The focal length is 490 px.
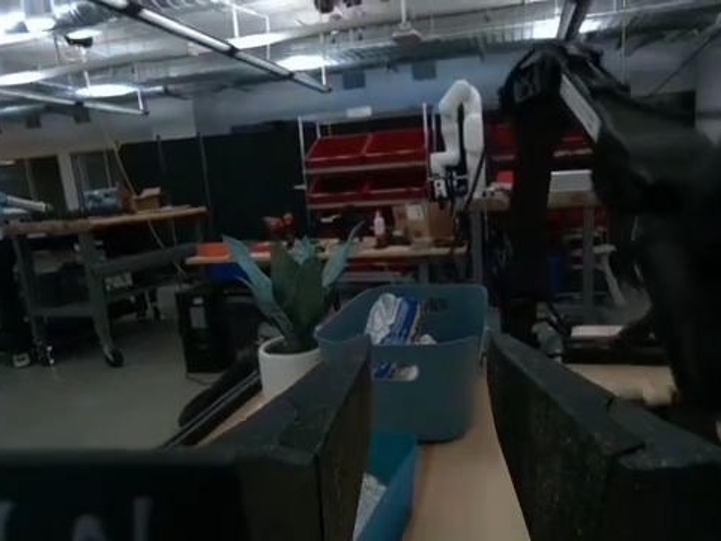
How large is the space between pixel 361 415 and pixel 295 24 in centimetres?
563.7

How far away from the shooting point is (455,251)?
9.625 ft

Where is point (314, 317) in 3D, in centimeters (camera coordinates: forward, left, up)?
(65.0, 5.9, -6.3)

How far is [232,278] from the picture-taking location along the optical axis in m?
3.462

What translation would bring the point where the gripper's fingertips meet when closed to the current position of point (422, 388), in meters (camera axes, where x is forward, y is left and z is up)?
(0.394, -0.048, -0.103)

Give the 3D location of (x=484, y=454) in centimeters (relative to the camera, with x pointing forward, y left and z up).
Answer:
(49.5, -12.9, -19.2)

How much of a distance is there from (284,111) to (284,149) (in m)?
0.804

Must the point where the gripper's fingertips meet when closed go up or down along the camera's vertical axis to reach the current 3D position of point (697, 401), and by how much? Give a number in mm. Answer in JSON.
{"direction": "down", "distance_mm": 56}

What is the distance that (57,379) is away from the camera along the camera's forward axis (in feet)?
11.580

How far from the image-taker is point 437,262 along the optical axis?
299.4 cm

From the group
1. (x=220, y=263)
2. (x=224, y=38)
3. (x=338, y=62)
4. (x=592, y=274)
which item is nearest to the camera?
(x=592, y=274)

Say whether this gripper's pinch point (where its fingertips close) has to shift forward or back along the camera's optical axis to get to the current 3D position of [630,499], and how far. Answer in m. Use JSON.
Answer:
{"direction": "back", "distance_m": 0.056}

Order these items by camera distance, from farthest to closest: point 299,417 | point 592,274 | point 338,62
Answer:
point 338,62, point 592,274, point 299,417

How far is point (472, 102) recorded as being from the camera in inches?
101.51

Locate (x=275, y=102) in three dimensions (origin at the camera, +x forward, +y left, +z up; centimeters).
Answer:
(563.7, 96.0, 191.1)

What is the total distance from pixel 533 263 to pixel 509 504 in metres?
0.345

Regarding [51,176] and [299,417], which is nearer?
[299,417]

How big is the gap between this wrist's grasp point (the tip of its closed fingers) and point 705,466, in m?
0.068

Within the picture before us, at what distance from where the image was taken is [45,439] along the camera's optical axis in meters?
2.639

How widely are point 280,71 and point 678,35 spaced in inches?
167.52

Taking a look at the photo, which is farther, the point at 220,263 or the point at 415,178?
the point at 415,178

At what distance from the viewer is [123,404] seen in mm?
2982

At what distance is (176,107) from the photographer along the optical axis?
5.719 meters

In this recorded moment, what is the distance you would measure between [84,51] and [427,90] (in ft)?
11.991

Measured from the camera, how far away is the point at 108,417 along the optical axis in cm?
283.5

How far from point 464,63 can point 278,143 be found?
2.223 meters
